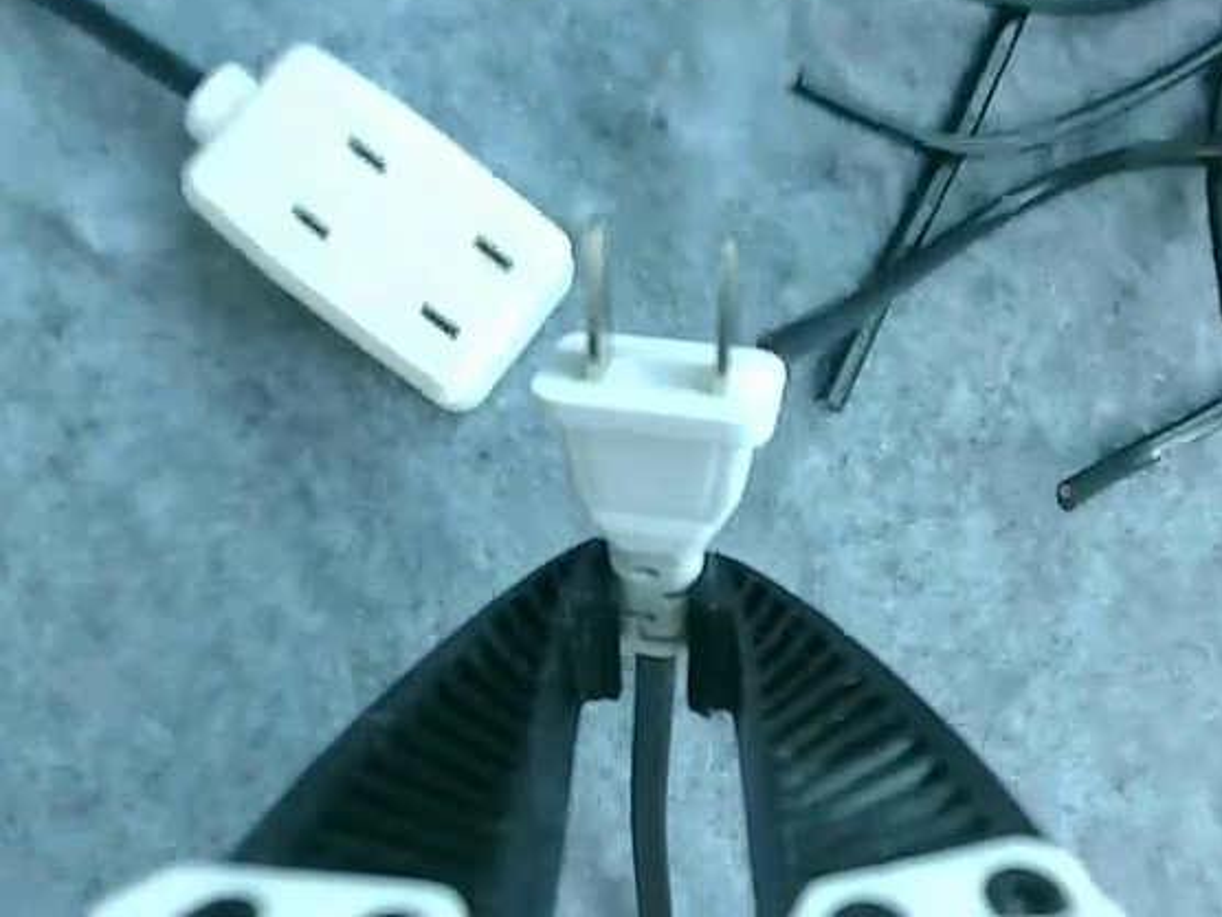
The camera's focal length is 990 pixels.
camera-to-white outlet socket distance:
13.6cm
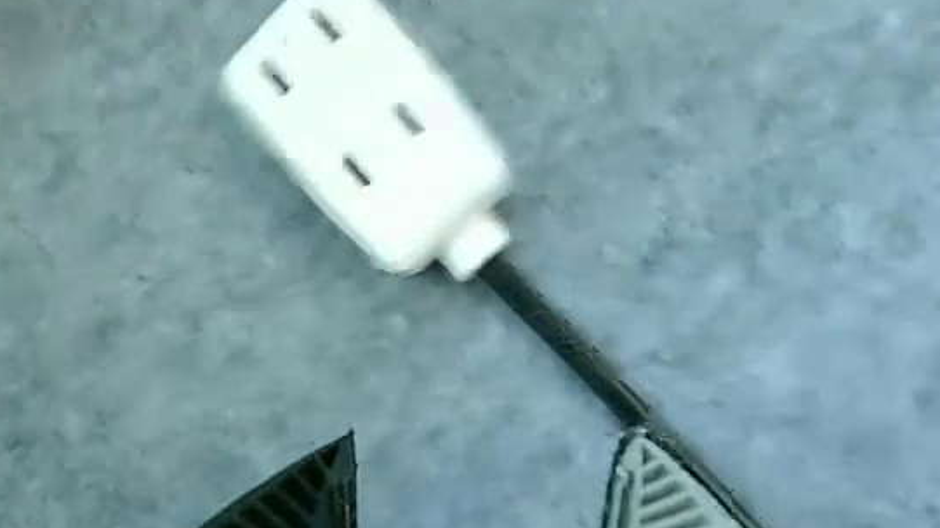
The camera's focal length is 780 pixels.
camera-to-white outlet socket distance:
13.5cm
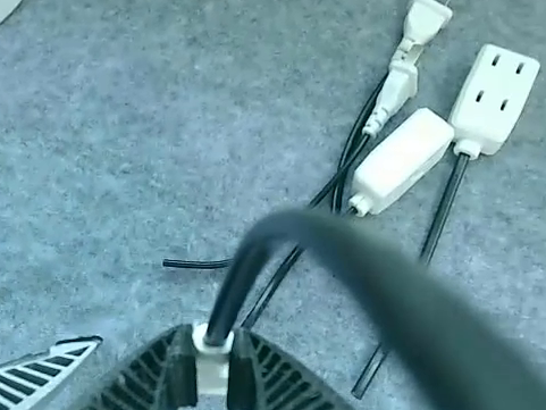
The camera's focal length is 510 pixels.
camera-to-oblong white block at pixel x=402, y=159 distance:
23.4cm
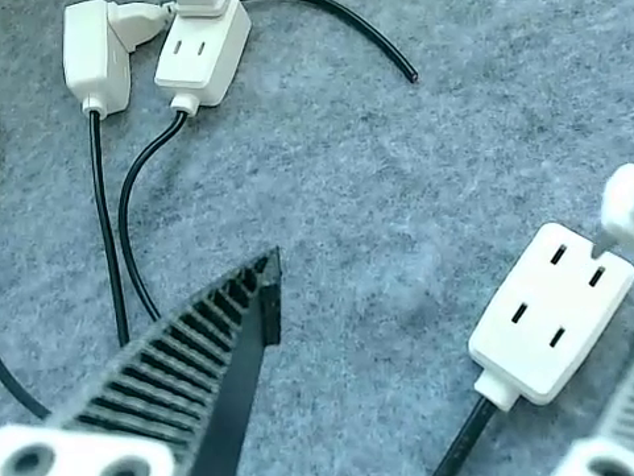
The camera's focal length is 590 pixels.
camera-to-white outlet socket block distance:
17.5cm
